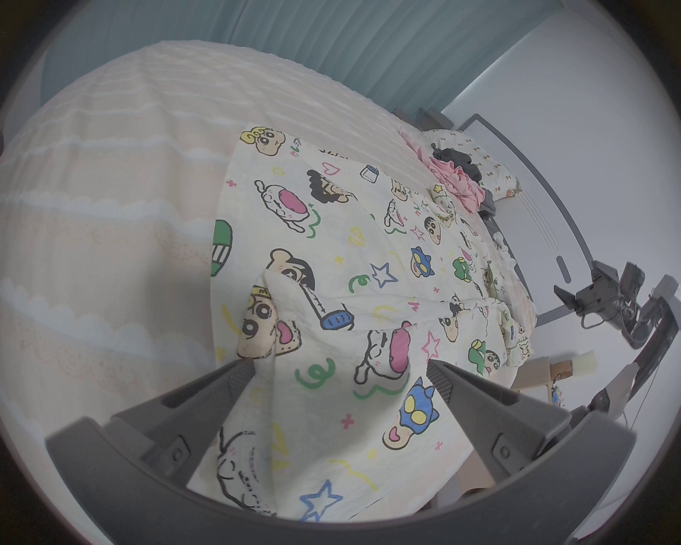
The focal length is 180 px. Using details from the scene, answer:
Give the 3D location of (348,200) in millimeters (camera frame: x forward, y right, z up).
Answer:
(182, 9, 74)

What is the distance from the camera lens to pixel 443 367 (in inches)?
2.87

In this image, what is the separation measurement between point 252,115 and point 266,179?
143 mm

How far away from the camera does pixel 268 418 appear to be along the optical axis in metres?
0.063

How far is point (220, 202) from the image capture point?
11.0cm

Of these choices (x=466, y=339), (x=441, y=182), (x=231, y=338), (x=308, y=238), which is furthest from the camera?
(x=441, y=182)

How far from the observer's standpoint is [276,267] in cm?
11.4

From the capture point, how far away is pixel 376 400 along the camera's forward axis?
86mm

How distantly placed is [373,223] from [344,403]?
16.0cm

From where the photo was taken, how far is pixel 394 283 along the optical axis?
161 mm

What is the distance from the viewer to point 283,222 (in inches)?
5.21

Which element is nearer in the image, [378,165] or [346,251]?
[346,251]

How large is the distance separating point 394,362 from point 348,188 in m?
0.174

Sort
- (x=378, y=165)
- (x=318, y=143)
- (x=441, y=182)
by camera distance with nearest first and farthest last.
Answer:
1. (x=318, y=143)
2. (x=378, y=165)
3. (x=441, y=182)

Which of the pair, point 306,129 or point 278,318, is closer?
point 278,318

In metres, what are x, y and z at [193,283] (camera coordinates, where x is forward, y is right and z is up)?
(0.084, -0.080, -0.006)

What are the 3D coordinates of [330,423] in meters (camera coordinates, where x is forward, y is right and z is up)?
(0.072, -0.004, -0.072)

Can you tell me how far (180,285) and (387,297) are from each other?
0.134 meters

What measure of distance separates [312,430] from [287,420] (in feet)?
0.043

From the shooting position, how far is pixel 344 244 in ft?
0.506

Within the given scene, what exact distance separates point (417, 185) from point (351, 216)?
28.7 cm

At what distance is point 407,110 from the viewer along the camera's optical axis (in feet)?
4.046

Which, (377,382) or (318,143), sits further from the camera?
(318,143)
